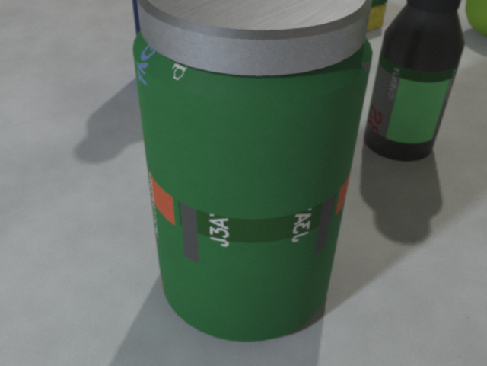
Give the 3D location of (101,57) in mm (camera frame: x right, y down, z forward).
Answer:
(-126, -111, 458)

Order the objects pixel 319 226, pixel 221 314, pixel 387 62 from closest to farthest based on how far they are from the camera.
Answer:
pixel 319 226 → pixel 221 314 → pixel 387 62

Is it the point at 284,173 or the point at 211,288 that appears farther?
the point at 211,288

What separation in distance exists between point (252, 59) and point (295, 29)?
1.5cm

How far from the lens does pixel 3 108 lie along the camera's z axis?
1.274ft

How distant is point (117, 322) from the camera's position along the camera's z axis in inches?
9.56

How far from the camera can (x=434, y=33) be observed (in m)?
0.296

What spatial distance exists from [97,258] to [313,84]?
0.168m

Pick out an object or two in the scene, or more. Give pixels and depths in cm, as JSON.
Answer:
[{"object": "jar", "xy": [249, 152], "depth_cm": 16.4}]

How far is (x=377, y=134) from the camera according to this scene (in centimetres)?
34.6

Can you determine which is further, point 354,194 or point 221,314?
point 354,194

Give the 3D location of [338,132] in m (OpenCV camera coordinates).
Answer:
(0.032, -0.017, 0.173)

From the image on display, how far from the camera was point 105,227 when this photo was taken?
29.2 cm

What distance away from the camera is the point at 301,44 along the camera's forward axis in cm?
14.7

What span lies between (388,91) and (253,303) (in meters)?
0.177

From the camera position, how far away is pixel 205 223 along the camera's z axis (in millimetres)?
188

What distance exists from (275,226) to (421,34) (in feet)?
0.576

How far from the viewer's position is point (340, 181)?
0.194 meters
